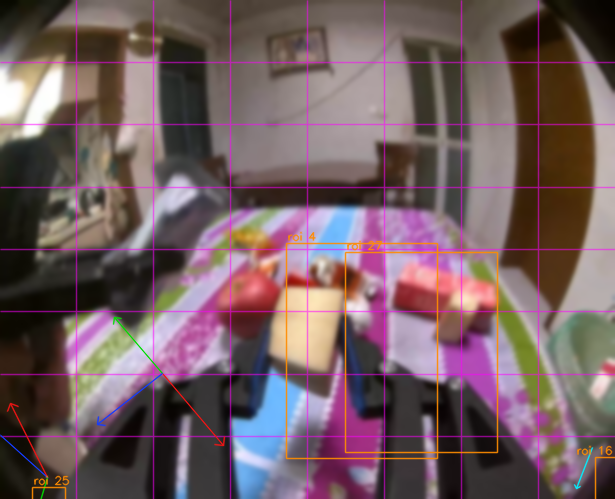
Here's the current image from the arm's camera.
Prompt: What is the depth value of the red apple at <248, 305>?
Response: 20.6 cm

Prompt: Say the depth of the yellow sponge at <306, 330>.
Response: 9.0 cm

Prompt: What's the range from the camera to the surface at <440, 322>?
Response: 20.8 cm

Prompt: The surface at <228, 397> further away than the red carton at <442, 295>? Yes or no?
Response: No

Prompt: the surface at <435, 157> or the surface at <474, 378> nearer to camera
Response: The surface at <474, 378>

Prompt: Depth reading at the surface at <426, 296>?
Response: 23.8 cm

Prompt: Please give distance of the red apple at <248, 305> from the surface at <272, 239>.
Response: 31.1 cm

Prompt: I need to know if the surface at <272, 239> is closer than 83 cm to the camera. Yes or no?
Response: Yes

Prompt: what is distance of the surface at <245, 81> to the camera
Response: 181.9 cm

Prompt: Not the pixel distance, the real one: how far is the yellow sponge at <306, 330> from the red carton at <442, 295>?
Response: 20.2 cm

